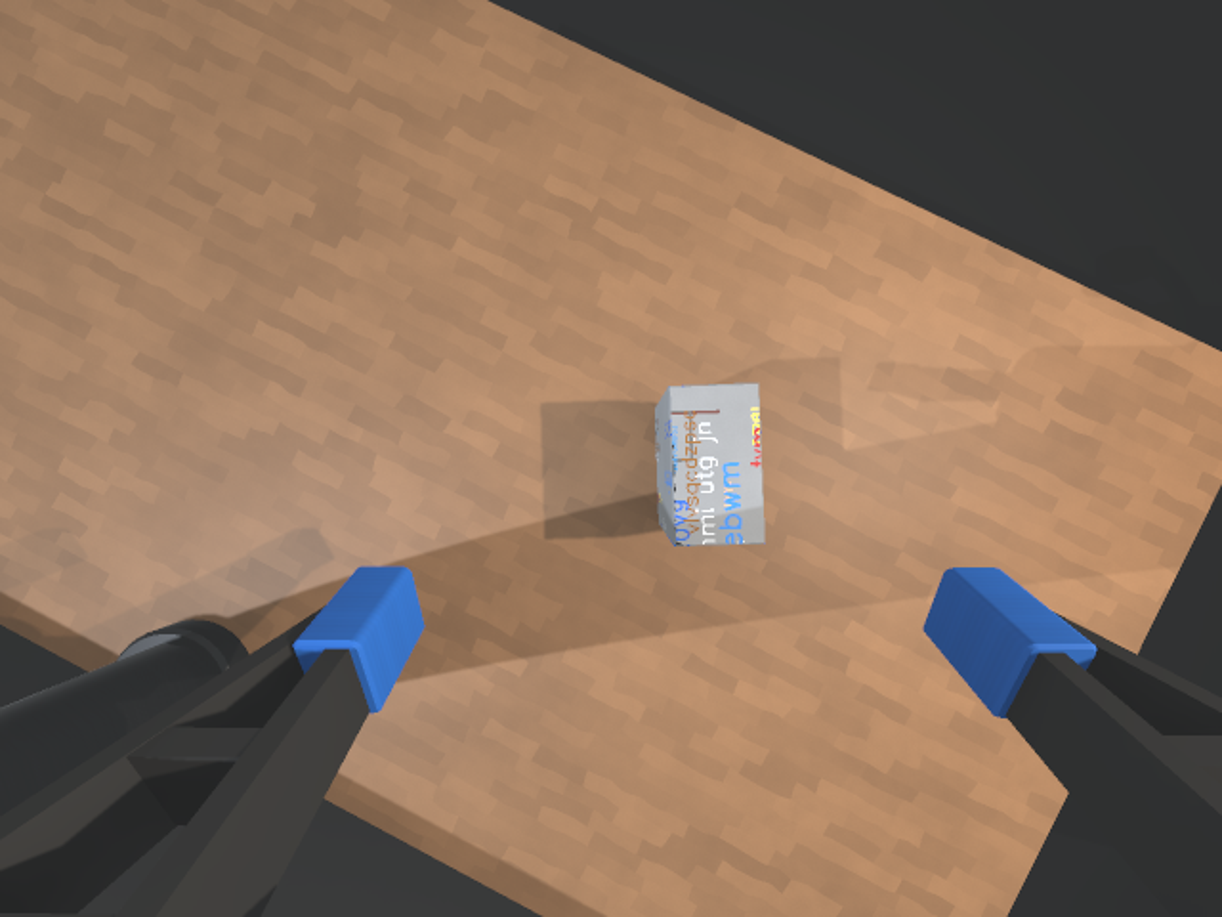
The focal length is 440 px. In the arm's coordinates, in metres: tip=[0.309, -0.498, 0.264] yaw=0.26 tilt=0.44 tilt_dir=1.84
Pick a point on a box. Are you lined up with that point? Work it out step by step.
Box: at (711, 465)
Spot straight below the gripper: (633, 499)
Offset right in the image: about 0.037 m
Offset up in the image: about 0.024 m
Image right, in the arm's axes = (cos(yaw), sin(yaw)) = (cos(0.26), sin(0.26)) = (0.966, 0.257)
Image up, in the arm's axes = (-sin(yaw), cos(yaw)) = (-0.257, 0.966)
Move = offset right * image right + offset up * image up = 0.037 * (0.966, 0.257) + 0.024 * (-0.257, 0.966) = (0.030, 0.033) m
Goal = tip + move = (0.309, -0.498) + (0.030, 0.033) = (0.339, -0.465) m
Length of the move = sqrt(0.030^2 + 0.033^2) = 0.045 m
Lined up (within 0.02 m)? 0.045 >= 0.02, so no
